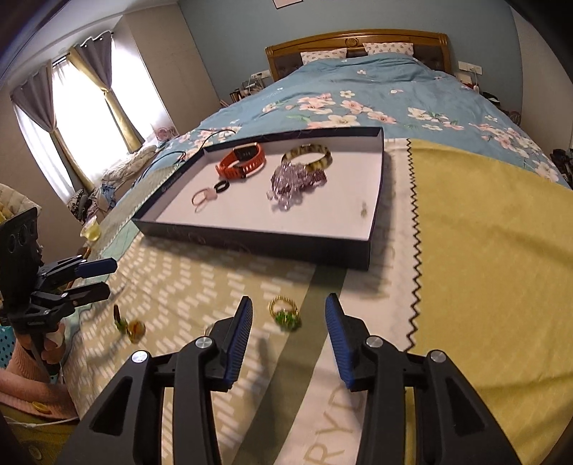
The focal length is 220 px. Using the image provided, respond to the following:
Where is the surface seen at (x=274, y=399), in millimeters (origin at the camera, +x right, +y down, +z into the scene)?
(-7, 88, 105)

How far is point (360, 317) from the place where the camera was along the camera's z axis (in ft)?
0.410

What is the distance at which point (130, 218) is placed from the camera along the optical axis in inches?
13.08

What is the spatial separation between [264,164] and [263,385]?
26.2cm

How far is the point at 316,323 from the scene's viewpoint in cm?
13.1

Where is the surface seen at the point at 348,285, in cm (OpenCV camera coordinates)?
(4.1, 2.5, 14.2)

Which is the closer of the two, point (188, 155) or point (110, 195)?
point (188, 155)

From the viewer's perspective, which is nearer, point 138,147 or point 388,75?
point 388,75

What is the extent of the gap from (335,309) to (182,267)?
162mm

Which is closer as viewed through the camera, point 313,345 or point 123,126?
point 313,345

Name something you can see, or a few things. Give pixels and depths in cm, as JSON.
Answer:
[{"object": "green stone", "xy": [285, 313], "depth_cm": 13.3}]

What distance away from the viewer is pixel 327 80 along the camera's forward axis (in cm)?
93.3

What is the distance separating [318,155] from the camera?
0.263 metres

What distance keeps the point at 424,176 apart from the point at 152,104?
110.85 inches

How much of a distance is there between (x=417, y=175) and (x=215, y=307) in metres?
0.230

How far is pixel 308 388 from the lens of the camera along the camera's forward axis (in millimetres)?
105

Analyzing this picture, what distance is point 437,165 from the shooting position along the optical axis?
191 millimetres

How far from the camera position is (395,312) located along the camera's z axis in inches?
4.71
